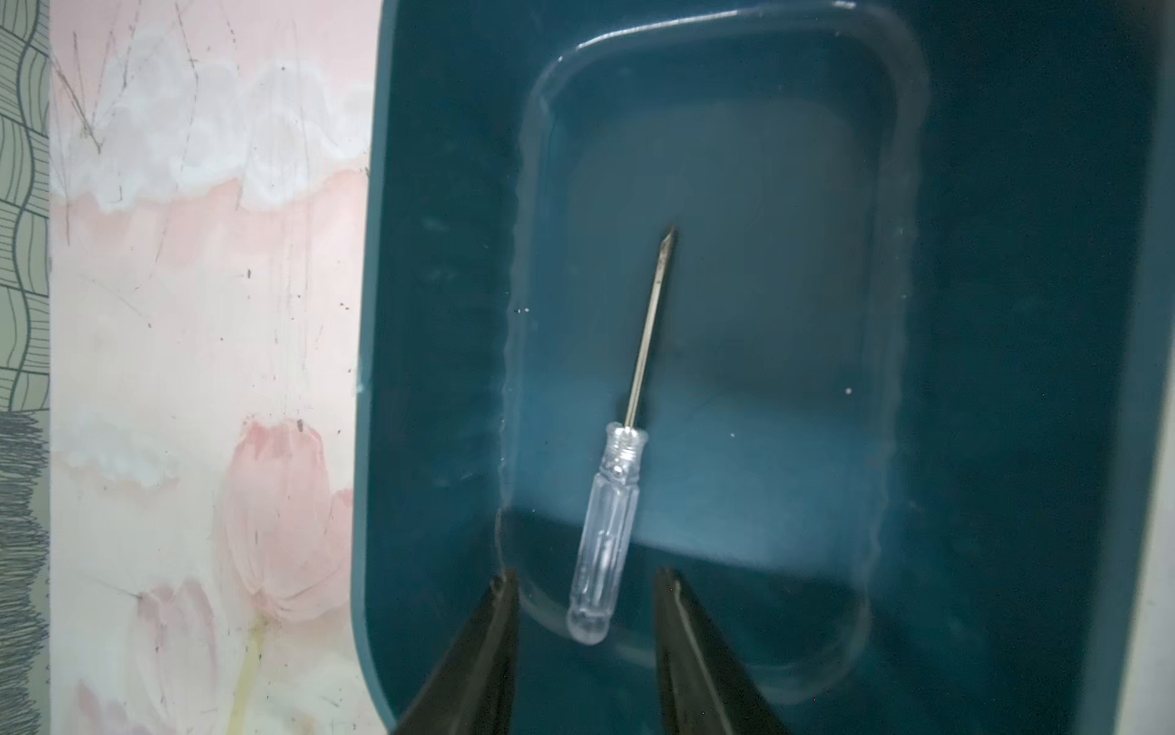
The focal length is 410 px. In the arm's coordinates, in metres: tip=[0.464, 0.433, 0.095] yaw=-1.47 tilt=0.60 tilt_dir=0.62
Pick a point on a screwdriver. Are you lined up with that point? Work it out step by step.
Screwdriver: pixel (606, 537)
Going straight down, the gripper lands at: (639, 511)
Error right in the picture ≈ -0.012 m
Error up in the picture ≈ -0.009 m
Picture right, in the arm's axes = (cos(yaw), sin(yaw)) = (cos(-1.47), sin(-1.47)) = (0.101, -0.995)
Picture up, in the arm's axes = (-sin(yaw), cos(yaw)) = (0.995, 0.101)
Move = error right × picture right + error up × picture up = -0.012 × (0.101, -0.995) + (-0.009) × (0.995, 0.101) = (-0.010, 0.011) m
Target = tip + move = (0.464, 0.433) + (-0.010, 0.011) = (0.454, 0.444) m
Distance to move = √((-0.010)² + 0.011²) = 0.015 m
Lined up (within 0.02 m)? 0.015 < 0.02, so yes
